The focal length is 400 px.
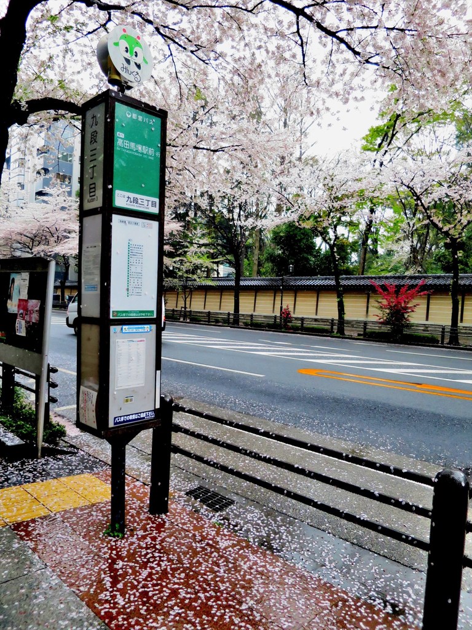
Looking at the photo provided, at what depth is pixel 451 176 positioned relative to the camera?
812 inches

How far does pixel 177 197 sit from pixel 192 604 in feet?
42.2

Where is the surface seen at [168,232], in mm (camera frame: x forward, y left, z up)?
(30672, 5149, 6221)

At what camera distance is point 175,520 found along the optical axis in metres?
3.32

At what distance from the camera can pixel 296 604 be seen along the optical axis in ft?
7.93

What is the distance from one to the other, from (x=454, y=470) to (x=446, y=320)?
2384 cm

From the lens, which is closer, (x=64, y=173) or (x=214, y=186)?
(x=214, y=186)

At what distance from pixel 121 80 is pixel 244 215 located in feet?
86.7

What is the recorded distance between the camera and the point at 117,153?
272 cm

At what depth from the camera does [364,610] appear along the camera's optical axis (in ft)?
7.94

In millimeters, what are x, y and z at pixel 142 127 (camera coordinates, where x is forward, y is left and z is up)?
(2861, 659, 1324)

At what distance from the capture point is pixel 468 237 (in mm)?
27938

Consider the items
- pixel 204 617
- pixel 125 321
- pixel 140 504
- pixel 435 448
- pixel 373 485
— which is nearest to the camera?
pixel 204 617

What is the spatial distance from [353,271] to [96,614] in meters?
34.4

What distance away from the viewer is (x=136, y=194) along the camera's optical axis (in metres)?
2.85

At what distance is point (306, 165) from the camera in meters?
27.0

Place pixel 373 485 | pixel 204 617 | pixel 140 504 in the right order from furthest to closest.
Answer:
pixel 373 485 > pixel 140 504 > pixel 204 617

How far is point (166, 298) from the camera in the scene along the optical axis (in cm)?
3803

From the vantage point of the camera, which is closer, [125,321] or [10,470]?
[125,321]

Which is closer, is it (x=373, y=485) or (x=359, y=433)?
(x=373, y=485)

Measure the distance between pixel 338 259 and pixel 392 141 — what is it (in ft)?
28.9

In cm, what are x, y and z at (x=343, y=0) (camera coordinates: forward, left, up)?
(621, -166, 483)

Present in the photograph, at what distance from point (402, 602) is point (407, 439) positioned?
3.70 metres
